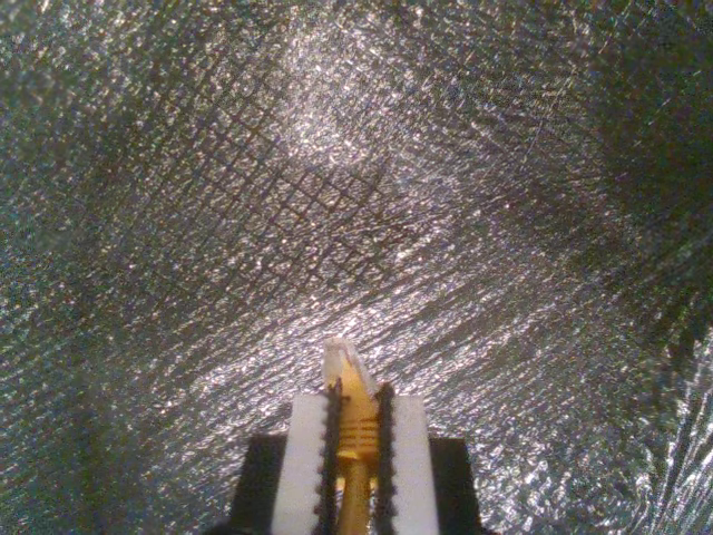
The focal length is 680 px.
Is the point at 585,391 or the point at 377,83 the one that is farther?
the point at 585,391

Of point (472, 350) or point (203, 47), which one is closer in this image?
point (203, 47)

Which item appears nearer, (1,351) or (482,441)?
(1,351)

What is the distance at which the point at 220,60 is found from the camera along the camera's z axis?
0.271 metres

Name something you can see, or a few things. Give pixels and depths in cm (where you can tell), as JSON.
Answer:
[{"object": "black bubble-textured mat", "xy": [446, 201], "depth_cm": 29.3}, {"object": "clear plug", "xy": [342, 359]}]

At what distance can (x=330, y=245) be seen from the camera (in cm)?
29.1

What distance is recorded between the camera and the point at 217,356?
294 millimetres

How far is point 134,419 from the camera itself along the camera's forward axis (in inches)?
11.59

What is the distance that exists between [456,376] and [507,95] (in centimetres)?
12.5

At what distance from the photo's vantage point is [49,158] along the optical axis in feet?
0.887

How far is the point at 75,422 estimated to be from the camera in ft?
0.957

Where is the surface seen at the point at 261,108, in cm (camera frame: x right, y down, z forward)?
(-4.2, -6.4, 27.7)

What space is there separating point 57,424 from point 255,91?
0.536 feet

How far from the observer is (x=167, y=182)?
10.95 inches

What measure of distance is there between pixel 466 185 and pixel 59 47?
17.1 centimetres

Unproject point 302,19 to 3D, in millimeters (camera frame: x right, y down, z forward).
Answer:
(-25, -98, 272)

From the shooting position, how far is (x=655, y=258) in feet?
1.013

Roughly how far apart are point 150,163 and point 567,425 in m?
0.217
